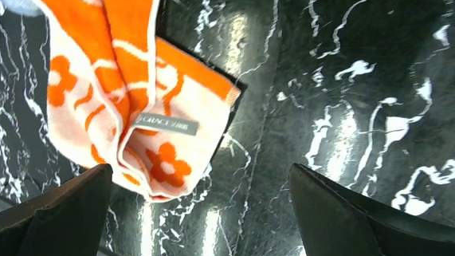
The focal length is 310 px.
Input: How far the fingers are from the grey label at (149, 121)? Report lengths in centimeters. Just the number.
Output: 12.3
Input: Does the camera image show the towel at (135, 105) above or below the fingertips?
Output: above
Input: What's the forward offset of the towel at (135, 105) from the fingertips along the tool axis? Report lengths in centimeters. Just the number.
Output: 11.6
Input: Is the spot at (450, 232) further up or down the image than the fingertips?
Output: down
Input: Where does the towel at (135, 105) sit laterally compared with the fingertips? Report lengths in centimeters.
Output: left by 5.9
